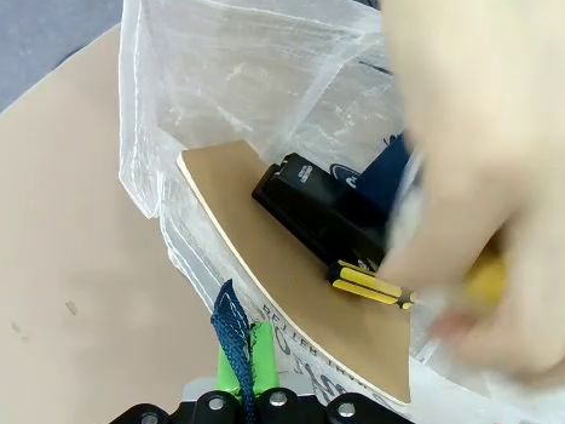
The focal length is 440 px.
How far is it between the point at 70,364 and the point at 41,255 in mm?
96

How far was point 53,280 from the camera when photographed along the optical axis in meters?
0.333

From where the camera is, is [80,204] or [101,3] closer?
[80,204]

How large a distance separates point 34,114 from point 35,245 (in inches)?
4.70

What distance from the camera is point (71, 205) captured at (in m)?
0.344

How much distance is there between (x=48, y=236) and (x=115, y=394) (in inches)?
5.73

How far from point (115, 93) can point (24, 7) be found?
1319 millimetres

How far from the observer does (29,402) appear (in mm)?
314

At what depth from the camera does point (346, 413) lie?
0.097 metres

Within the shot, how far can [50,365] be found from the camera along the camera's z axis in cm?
32.2

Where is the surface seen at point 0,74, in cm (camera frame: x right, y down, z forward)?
(-93.3, -47.3, 120.6)

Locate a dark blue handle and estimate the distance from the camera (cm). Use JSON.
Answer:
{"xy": [235, 344], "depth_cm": 12.5}

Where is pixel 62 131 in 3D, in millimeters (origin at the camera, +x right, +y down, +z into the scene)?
(-194, -73, 351)

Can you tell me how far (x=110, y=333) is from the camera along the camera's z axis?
0.335 meters

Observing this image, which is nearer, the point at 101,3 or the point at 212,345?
the point at 212,345

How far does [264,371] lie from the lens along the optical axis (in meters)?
0.121

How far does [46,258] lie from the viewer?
13.18 inches
